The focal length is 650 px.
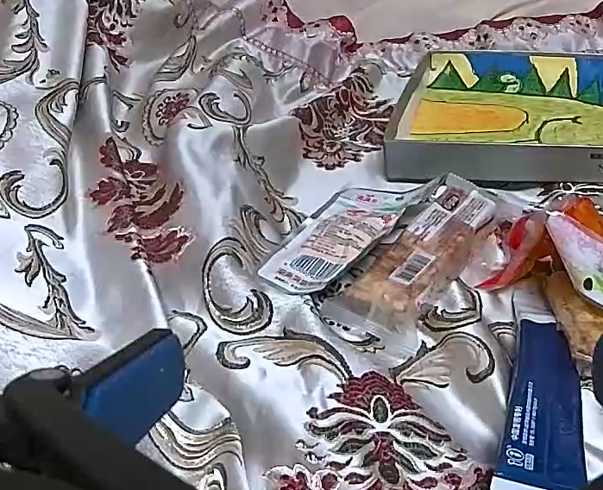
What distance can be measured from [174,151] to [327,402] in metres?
0.250

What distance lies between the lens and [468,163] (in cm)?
50.8

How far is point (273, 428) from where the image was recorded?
0.974ft

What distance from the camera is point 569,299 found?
0.358 meters

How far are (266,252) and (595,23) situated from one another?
56.0 cm

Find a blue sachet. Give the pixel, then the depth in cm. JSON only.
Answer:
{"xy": [540, 428], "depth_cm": 28.6}

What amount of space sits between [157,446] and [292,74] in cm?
51.8

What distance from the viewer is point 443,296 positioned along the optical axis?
1.291 feet

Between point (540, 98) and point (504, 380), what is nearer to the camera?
point (504, 380)

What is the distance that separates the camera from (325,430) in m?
0.291

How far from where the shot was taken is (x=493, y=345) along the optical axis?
13.81 inches

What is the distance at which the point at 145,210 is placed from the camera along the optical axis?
1.483 feet

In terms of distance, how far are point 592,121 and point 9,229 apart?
0.525m

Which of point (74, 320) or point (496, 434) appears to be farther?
point (74, 320)

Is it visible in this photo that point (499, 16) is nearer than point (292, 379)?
No

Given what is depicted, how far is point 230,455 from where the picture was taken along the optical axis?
26.1 cm

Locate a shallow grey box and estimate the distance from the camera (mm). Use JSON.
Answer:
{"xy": [583, 169], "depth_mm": 475}

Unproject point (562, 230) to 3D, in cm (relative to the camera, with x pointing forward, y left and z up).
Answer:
(33.4, -14.4, 0.6)

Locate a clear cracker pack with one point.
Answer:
[428, 264]

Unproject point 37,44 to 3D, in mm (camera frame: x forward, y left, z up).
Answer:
(525, 244, 173)
